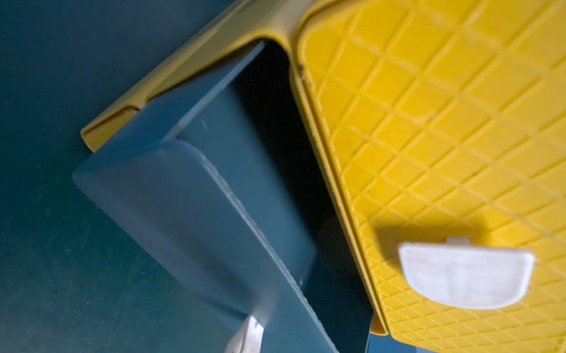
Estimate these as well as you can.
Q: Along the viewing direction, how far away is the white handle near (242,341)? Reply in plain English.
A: Maybe 112 mm.
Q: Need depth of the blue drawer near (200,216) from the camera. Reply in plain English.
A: 73 mm.
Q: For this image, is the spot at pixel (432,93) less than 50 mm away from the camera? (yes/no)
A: no
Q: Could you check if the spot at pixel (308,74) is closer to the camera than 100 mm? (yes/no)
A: yes
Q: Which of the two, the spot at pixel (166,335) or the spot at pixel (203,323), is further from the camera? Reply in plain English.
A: The spot at pixel (203,323) lies farther out.
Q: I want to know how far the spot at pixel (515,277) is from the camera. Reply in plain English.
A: I'd say 97 mm.
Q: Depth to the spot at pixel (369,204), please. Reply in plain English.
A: I'd say 107 mm.
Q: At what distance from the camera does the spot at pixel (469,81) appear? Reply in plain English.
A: That's 74 mm.
